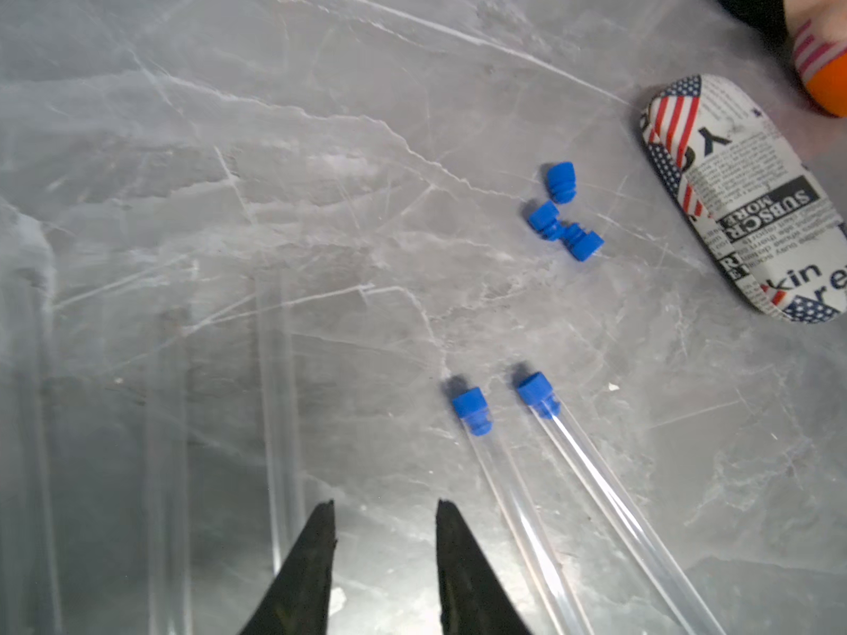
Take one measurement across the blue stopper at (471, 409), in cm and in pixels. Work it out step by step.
Actual span ≈ 2.1 cm
Endpoints: (464, 393), (484, 434)
Span in the image = √((484 - 464)² + (434 - 393)²) = 46 px
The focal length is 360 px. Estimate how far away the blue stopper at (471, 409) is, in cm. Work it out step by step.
Distance from the camera = focal length × actual span / span in the image = 360 × 2.1 / 46 = 16.4 cm
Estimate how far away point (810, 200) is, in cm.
19.9
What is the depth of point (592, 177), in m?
0.23
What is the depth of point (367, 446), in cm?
17.5
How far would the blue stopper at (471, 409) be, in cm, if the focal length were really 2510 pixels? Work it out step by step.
Distance from the camera = focal length × actual span / span in the image = 2510 × 2.1 / 46 = 114.6 cm
